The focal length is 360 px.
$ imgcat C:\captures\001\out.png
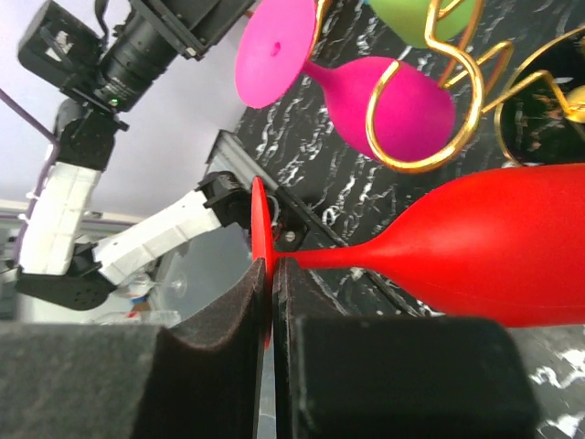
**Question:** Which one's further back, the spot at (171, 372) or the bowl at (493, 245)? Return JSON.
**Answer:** {"result": "bowl at (493, 245)"}

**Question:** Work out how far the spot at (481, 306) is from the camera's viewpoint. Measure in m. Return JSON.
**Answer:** {"result_m": 0.143}

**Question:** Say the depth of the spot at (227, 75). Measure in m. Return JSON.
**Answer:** {"result_m": 0.804}

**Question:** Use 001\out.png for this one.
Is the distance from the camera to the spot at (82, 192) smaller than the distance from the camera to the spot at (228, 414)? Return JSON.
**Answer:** {"result": false}

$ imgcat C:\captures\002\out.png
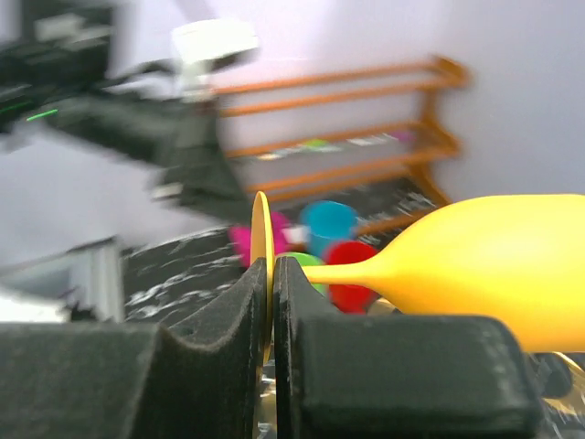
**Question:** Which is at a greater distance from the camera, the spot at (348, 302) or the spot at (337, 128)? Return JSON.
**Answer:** {"result": "spot at (337, 128)"}

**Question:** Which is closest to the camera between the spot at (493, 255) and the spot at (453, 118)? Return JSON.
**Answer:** {"result": "spot at (493, 255)"}

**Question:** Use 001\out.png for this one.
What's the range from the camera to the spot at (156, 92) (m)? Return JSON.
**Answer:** {"result_m": 0.749}

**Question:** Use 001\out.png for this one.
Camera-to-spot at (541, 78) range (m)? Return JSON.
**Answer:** {"result_m": 0.362}

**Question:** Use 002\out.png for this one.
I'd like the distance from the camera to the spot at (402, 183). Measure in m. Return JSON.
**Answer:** {"result_m": 0.904}

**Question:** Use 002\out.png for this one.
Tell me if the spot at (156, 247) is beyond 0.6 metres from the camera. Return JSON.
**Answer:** {"result": true}

